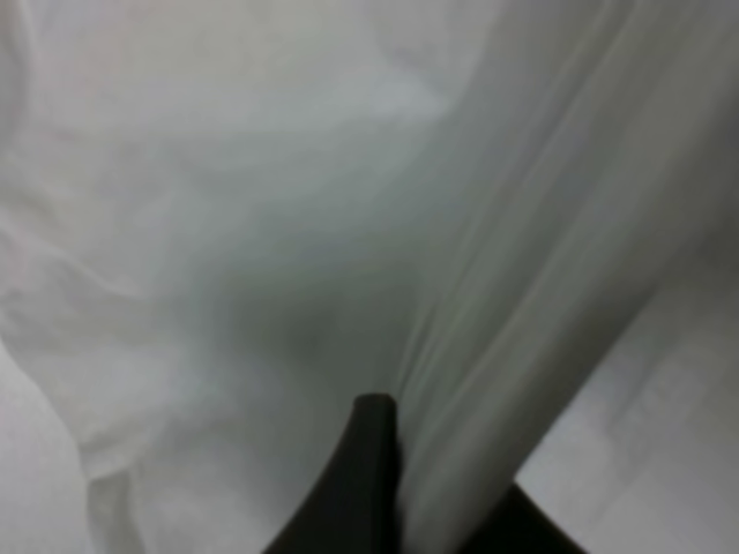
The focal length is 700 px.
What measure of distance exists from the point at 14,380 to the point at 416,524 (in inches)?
5.44

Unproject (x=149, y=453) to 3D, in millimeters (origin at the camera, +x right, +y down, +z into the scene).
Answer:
(-63, 48, 198)

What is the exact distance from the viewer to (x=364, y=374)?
0.202 m

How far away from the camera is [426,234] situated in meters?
0.194

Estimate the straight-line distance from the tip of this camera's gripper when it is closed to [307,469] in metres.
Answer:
0.086

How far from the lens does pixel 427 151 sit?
188 millimetres

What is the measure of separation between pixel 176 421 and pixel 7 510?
0.056 metres

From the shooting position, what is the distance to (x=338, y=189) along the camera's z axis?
188 mm

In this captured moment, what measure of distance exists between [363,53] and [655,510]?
0.174 meters

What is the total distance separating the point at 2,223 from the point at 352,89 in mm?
96

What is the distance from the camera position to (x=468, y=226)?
19.5 centimetres

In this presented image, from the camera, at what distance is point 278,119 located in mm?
183

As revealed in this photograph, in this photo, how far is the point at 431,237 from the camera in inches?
7.65

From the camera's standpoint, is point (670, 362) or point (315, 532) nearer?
point (315, 532)

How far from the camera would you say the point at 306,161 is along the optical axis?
0.607 ft

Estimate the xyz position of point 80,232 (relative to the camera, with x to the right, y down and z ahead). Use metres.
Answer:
(-0.078, -0.013, 0.185)

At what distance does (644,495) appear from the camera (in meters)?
0.232

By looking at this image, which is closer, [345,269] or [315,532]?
[315,532]

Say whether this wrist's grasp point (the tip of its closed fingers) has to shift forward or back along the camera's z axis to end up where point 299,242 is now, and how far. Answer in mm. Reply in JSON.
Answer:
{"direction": "forward", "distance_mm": 67}

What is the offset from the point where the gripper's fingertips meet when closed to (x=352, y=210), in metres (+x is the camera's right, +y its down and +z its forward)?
(-0.010, -0.049, 0.066)

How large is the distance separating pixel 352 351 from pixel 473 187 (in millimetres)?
57

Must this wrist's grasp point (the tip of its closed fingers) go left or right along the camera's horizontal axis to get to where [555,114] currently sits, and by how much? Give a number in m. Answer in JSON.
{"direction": "right", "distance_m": 0.045}

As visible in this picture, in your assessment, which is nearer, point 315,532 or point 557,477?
point 315,532

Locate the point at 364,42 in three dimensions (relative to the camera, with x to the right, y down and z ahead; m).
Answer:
(-0.003, -0.061, 0.179)
